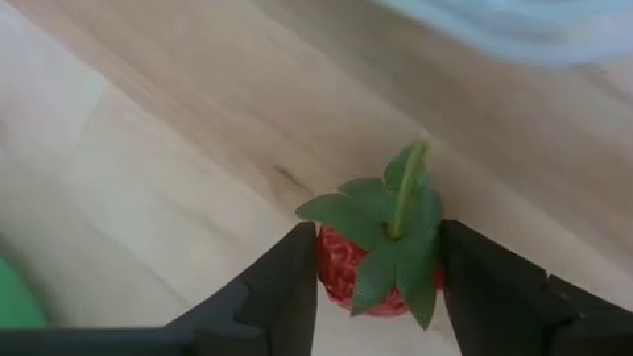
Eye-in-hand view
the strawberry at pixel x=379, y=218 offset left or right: left: 0.1 cm
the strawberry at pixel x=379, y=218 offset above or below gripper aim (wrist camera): up: 0.8 cm
